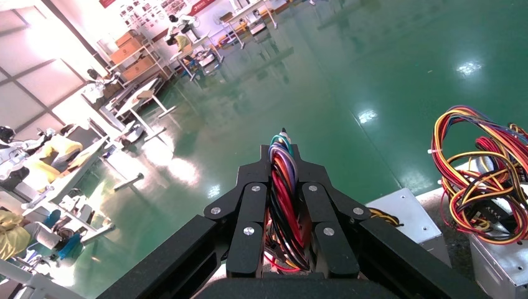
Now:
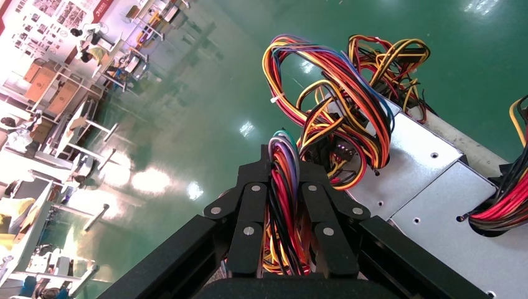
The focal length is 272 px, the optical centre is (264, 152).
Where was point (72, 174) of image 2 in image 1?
[121, 136]
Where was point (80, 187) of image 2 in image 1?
[123, 150]
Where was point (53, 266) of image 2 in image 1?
[78, 210]
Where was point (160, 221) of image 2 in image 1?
[185, 208]
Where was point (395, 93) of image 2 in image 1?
out of view
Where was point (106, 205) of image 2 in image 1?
[141, 175]
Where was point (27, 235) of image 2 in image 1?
[72, 175]
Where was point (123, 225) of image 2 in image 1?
[150, 198]
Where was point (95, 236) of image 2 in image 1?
[122, 198]
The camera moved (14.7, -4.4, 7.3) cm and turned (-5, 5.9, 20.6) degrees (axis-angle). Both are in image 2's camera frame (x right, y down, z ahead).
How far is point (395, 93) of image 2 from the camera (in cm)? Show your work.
Same point in image 1: out of view, so can't triangulate
Estimated depth ≈ 27.7 cm
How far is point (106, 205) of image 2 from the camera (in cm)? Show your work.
Same point in image 1: (141, 175)
Lens distortion: small
Without the rotation = (141, 175) rotated by (5, -5.9, -20.6) degrees = (120, 201)
Disparity in x = 120 - 106 = 14 px
Pixels from centre = 120 - 264 = -144 px
Depth = (focal length · move right - pixels from centre · move ahead) / disparity = (272 · 14.7 - (-144) · 7.3) / 14 = (3998.4 - (-1051.2)) / 14 = 5049.6 / 14 = 360.7 cm
